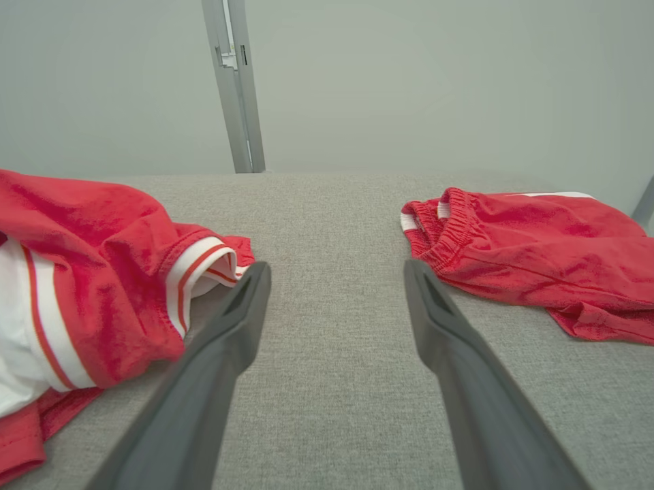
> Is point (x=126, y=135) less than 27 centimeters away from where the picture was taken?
no
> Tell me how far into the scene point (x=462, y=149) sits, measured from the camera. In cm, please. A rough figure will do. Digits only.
73
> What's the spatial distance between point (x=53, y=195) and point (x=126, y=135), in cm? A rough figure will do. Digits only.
57
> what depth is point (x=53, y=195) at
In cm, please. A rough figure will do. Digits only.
20
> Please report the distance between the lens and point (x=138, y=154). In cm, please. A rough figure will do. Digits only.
70
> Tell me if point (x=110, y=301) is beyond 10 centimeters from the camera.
yes
